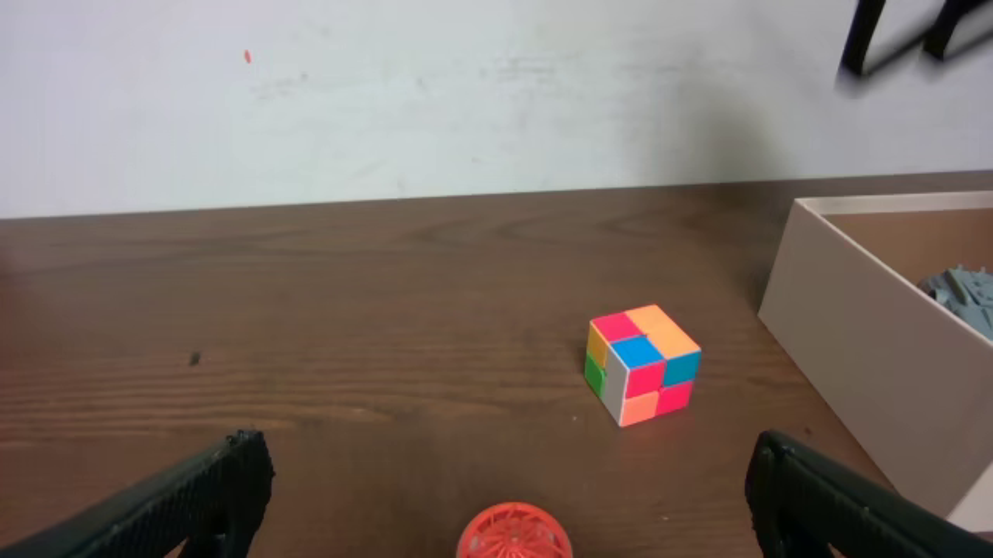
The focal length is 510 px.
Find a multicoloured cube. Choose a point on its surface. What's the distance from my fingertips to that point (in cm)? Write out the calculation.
Where the fingertips would meet: pixel (495, 458), depth ≈ 9.5 cm
Multicoloured cube: pixel (643, 355), depth ≈ 29.1 cm
Forward = object depth - fingertip depth = 29.1 - 9.5 = 19.6 cm
Right of the fingertips ≈ 8.3 cm
Down from the fingertips ≈ 1.0 cm
Straight-line distance = sqrt(forward^2 + right^2 + down^2) = sqrt(19.6^2 + 8.3^2 + 1.0^2) = 21.3 cm
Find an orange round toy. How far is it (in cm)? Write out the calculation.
Location: (512, 529)
Opposite edges: (464, 530), (563, 530)
Size in the image = 563 - 464 = 99 px
Real size ≈ 4.6 cm
Distance = focal length * real size / size in the image = 510 * 4.6 / 99 = 23.7 cm
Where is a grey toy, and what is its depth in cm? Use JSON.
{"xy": [959, 289], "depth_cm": 30.7}
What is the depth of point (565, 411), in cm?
32.3
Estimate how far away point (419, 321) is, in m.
0.41
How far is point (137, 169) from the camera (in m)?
0.56
